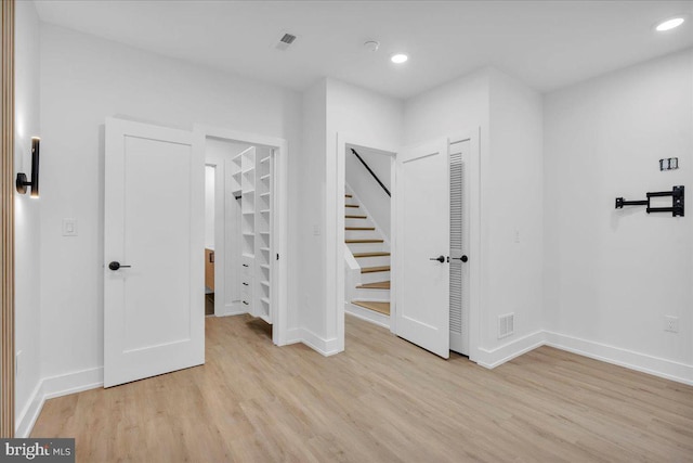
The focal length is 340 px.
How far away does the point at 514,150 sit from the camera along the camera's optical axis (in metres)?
3.24

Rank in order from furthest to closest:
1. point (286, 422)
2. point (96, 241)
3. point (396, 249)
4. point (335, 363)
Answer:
point (396, 249), point (335, 363), point (96, 241), point (286, 422)

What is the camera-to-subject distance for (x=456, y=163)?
3293 mm

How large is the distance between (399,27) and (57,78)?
8.11 feet

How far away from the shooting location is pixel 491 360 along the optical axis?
2.97 meters

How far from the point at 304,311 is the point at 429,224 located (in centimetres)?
154

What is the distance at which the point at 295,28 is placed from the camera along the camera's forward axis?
2.51 meters

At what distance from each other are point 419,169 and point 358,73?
42.6 inches

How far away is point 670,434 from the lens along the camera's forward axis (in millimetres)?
2012

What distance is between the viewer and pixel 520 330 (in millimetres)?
3309

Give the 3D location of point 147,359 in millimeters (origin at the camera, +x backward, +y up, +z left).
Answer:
(-2688, -1001, 1557)

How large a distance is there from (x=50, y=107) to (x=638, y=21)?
4.14 m

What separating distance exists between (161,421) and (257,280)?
2.07m

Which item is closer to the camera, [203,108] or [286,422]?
[286,422]

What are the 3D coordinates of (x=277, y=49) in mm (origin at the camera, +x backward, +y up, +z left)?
(-2781, 1475, 558)

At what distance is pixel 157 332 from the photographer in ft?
9.00

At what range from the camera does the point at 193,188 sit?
2898 mm

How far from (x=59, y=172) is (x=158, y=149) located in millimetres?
666

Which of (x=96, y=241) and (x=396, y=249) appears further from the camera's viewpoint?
(x=396, y=249)

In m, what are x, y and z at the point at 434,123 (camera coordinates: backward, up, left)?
(-3.49, 1.10, -0.90)

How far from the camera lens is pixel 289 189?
3557mm

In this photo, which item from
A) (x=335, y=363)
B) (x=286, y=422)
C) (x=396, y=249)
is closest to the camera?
(x=286, y=422)
